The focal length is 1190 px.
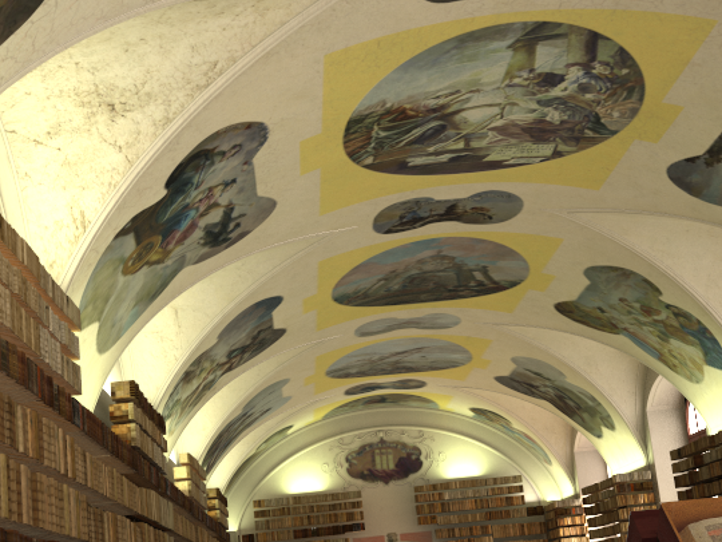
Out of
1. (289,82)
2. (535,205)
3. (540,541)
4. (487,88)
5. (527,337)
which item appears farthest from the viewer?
(540,541)

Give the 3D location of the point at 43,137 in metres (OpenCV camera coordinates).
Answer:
(-3.21, -1.35, 11.97)

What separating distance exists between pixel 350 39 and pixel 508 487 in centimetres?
2636

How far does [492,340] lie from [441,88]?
1433 cm

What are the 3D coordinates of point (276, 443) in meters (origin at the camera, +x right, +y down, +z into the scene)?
(-2.72, 5.53, 37.66)

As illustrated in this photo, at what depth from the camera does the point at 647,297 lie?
21.8 metres

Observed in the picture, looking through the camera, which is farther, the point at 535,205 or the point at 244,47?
the point at 535,205

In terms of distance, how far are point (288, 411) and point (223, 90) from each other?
22822mm

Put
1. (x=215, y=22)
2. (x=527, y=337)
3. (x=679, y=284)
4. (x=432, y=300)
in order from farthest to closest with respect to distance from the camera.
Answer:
(x=527, y=337) → (x=432, y=300) → (x=679, y=284) → (x=215, y=22)

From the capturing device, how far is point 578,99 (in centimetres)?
1520

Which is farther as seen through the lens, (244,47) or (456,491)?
(456,491)

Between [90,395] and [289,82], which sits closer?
[289,82]

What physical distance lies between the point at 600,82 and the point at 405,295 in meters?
10.2

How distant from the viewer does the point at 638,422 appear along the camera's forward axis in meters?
28.6

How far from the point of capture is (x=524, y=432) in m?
36.6

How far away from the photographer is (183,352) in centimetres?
2004

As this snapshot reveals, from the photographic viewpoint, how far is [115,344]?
1566 centimetres

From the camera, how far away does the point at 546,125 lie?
15996 millimetres

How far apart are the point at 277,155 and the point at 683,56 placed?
4.90 meters

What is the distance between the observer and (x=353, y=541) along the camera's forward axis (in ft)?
121

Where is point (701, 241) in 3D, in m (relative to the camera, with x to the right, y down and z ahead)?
(5.59, -0.47, 19.83)

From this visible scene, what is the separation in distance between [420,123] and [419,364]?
16736 millimetres

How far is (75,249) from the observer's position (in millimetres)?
12564
